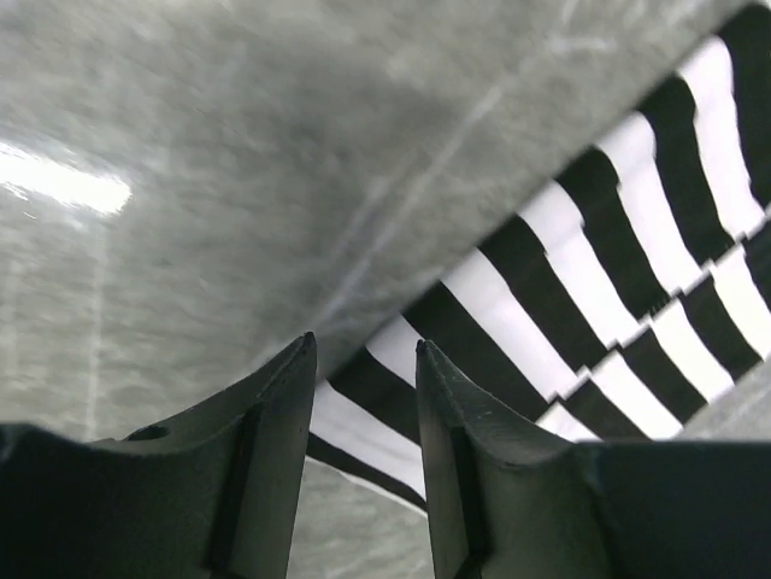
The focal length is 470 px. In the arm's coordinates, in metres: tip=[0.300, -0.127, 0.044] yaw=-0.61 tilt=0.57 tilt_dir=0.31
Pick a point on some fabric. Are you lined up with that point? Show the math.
Fabric: pixel (611, 310)
Going straight down, the gripper lands at: (337, 304)
Gap right in the image ≈ 0.129 m
Gap up in the image ≈ -0.021 m
Image right, in the arm's axes = (cos(yaw), sin(yaw)) = (cos(-0.61), sin(-0.61)) = (0.820, -0.573)
Image up, in the arm's axes = (-sin(yaw), cos(yaw)) = (0.573, 0.820)
Move = gap right × image right + gap up × image up = 0.129 × (0.820, -0.573) + (-0.021) × (0.573, 0.820) = (0.094, -0.091) m
New position = tip + move = (0.300, -0.127) + (0.094, -0.091) = (0.394, -0.218) m
Length of the move = √(0.094² + (-0.091)²) = 0.131 m
Lined up (within 0.02 m)? 0.131 ≥ 0.02, so no
